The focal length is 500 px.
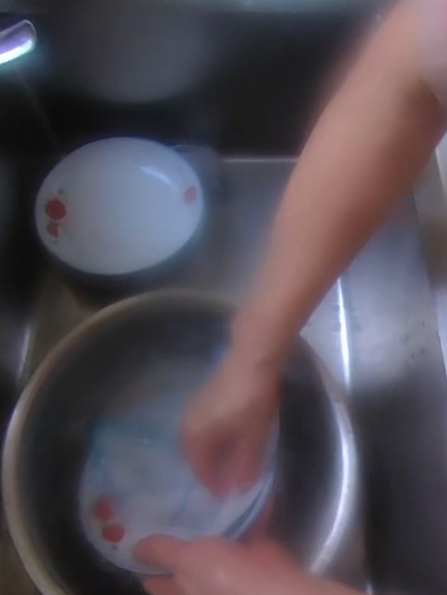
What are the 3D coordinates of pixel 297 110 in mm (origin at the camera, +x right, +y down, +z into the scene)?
(95, -242, 647)

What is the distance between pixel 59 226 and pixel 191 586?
14.11 inches

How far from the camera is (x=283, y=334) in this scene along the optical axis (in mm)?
339

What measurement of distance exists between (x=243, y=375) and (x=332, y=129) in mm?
169

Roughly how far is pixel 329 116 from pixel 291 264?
0.300 feet

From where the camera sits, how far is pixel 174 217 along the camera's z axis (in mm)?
527

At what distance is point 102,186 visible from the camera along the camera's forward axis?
531 mm

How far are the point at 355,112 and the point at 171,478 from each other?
0.321 metres

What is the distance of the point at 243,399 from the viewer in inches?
13.78

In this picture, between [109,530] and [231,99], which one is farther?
[231,99]

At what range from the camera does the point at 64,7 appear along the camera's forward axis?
478 millimetres

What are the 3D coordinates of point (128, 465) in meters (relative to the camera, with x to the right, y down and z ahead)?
(-0.083, 0.148, 0.439)

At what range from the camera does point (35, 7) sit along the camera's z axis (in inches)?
18.75

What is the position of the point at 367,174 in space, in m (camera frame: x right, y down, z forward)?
(0.082, -0.070, 0.286)

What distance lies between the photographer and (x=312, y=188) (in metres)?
0.295

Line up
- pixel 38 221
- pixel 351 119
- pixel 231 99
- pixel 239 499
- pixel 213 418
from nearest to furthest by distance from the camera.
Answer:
pixel 351 119 < pixel 213 418 < pixel 239 499 < pixel 38 221 < pixel 231 99

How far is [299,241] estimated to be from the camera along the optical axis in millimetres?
312

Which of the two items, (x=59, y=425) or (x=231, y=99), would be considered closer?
(x=59, y=425)

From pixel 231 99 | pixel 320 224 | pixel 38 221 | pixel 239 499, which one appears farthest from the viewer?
pixel 231 99

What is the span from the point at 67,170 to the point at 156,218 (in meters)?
0.110

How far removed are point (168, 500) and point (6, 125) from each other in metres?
0.412

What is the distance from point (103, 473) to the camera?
17.19 inches

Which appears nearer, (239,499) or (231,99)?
(239,499)
